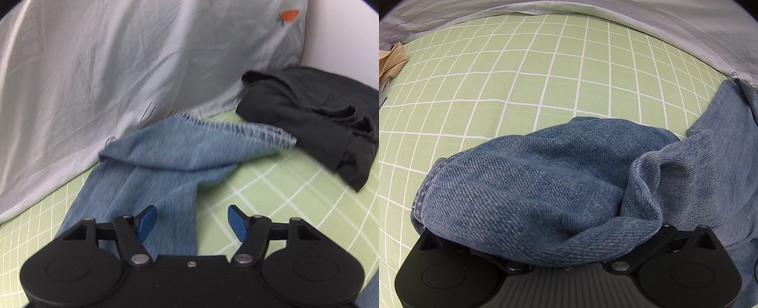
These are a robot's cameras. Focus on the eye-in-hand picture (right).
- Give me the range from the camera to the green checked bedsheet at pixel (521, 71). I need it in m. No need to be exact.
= 0.23
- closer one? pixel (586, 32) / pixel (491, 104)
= pixel (491, 104)
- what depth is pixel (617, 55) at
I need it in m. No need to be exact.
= 0.26
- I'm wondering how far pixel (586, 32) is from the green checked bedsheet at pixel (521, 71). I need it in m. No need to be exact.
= 0.16
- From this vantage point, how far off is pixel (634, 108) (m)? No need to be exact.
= 0.24
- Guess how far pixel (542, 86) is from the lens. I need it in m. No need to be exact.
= 0.23
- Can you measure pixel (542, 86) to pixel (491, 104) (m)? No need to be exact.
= 0.08
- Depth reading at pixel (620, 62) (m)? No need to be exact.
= 0.25
